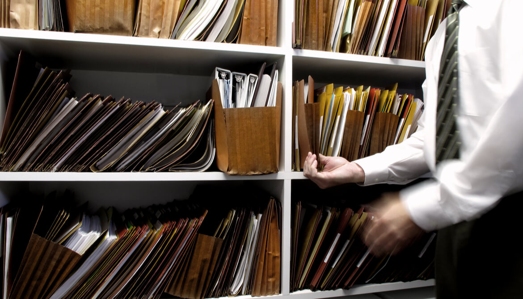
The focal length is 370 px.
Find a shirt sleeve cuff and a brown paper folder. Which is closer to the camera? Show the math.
Shirt sleeve cuff: pixel (425, 205), depth: about 74.3 cm
Brown paper folder: pixel (246, 136), depth: about 108.2 cm
Compare the depths: 74.3 < 108.2
Answer: shirt sleeve cuff
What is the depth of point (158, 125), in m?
1.085
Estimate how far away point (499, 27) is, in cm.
72.7
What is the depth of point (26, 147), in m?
0.998
